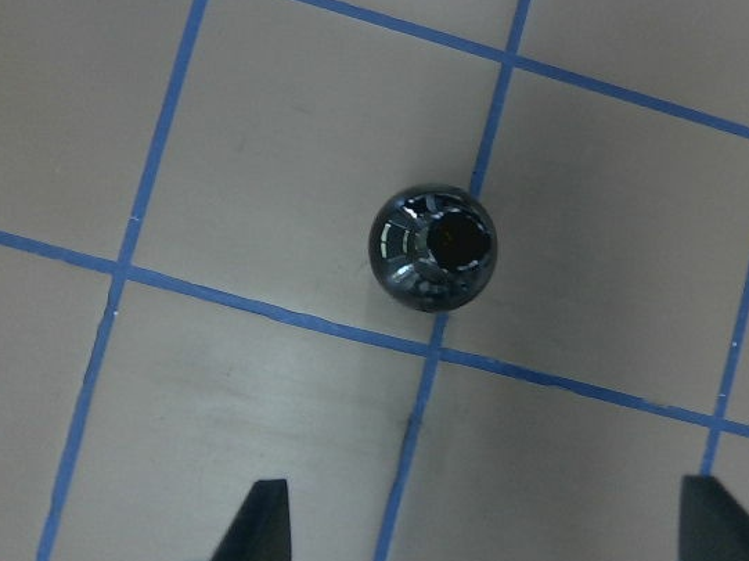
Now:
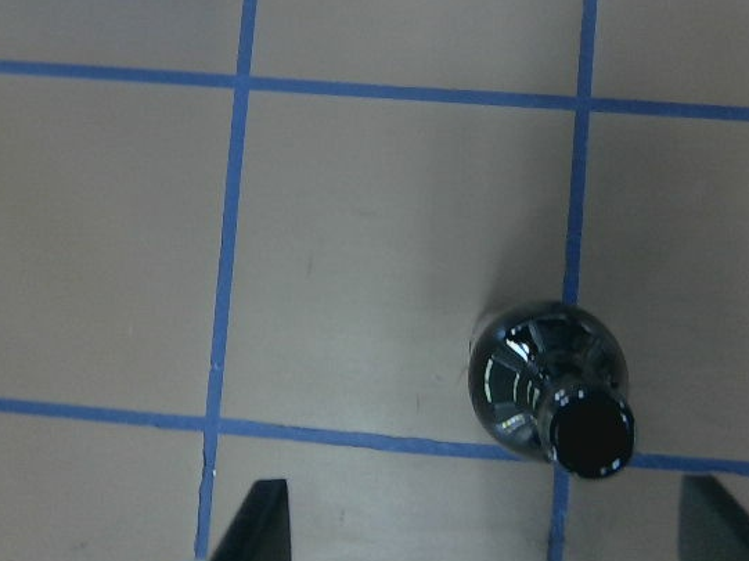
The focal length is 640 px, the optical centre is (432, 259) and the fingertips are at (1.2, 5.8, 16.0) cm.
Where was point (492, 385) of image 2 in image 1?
[388, 244]
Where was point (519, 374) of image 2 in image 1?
[409, 230]
